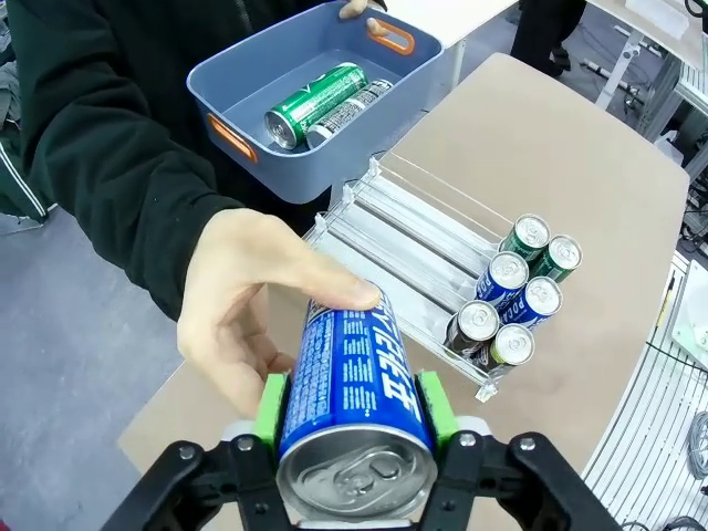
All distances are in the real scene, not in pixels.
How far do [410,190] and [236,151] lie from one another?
0.373 metres

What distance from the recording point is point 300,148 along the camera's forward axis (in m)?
0.424

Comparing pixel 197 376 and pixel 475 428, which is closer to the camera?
pixel 475 428

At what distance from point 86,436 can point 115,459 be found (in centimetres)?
18.0

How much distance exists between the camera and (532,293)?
1.507ft

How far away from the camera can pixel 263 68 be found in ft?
1.514

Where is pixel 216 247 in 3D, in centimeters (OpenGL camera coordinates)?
(-7.8, 1.2, -21.4)

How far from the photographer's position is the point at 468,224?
663 millimetres

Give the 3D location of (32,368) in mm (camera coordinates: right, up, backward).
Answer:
(-1554, -483, -1420)

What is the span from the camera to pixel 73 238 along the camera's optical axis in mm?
1713

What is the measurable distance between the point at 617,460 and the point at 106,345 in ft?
6.039

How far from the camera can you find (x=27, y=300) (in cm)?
156.6

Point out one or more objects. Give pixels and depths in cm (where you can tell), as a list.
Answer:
- green can (315, 102): 41.7 cm
- dark can (356, 102)

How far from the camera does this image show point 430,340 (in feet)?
1.884

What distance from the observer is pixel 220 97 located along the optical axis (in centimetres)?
44.0

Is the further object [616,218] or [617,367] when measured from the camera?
[616,218]

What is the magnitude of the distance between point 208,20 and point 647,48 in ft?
12.665
